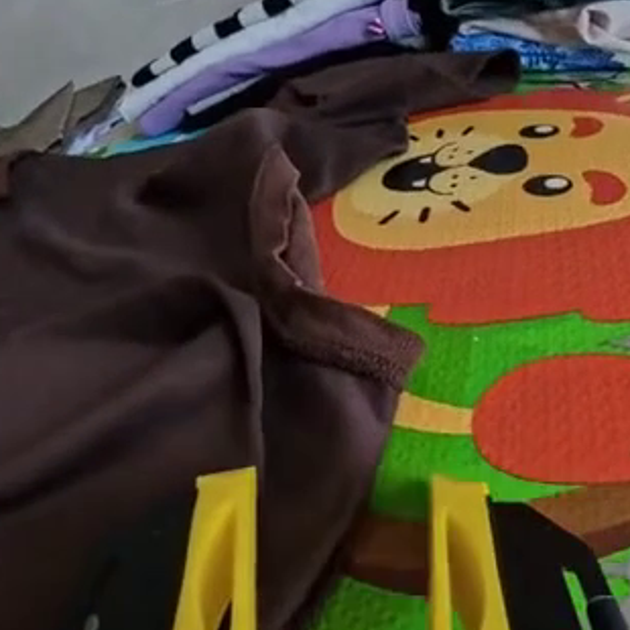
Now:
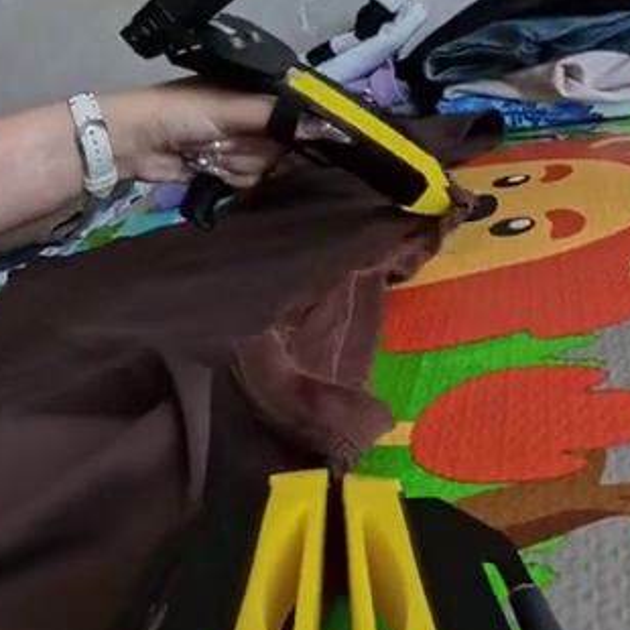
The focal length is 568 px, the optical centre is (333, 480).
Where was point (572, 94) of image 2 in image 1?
[595, 41]
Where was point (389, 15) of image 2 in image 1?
out of view
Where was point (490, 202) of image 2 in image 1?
[520, 153]
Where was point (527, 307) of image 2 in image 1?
[577, 284]
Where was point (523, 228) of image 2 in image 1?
[560, 188]
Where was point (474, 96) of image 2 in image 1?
[491, 34]
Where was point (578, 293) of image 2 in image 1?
[628, 272]
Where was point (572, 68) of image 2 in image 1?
[597, 14]
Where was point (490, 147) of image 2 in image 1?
[508, 89]
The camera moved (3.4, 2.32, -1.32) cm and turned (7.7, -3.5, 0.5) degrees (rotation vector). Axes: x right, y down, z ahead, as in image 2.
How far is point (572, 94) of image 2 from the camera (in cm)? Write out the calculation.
Match in image 1: (595, 41)
Lens distortion: too large to triangulate
Estimated depth ≈ 45.0 cm
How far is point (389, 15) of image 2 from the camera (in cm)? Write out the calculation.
Match in image 1: out of view, so can't triangulate
Estimated depth ≈ 50.9 cm
